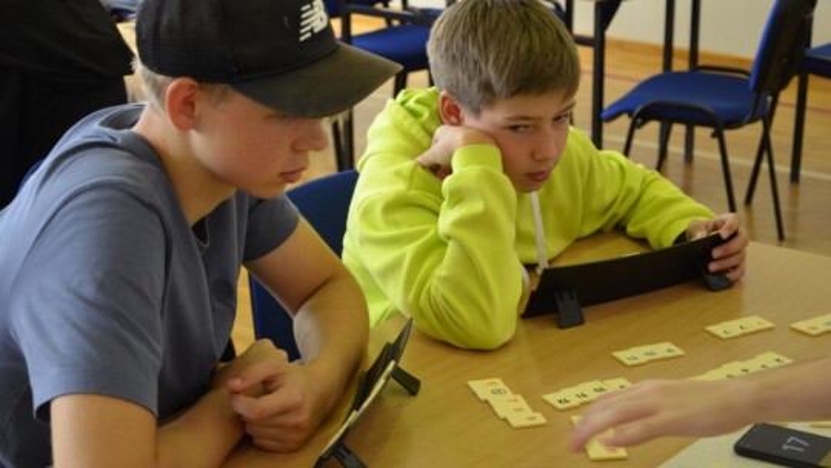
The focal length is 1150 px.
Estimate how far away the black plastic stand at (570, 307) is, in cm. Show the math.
Endpoints: (569, 289), (569, 328)
Actual span ≈ 6.0 cm
Span in the image = 328 - 289 = 39 px
Distance = focal length · actual span / span in the image = 1150 · 6.0 / 39 = 176.9 cm
